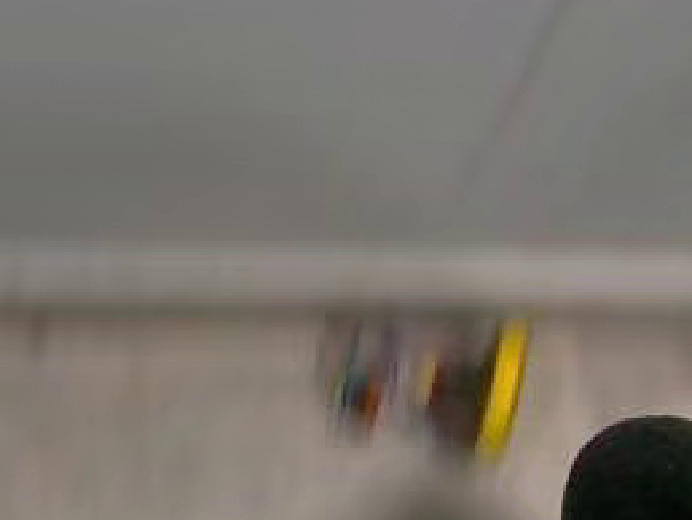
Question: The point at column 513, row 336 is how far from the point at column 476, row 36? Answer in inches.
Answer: 11.7 in

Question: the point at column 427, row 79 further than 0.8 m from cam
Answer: no

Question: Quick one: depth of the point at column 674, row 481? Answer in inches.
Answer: 3.6 in

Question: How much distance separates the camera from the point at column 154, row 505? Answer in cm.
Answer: 64.8 cm

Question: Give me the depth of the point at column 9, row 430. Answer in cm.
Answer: 63.8 cm

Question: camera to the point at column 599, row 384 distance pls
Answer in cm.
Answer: 74.1 cm

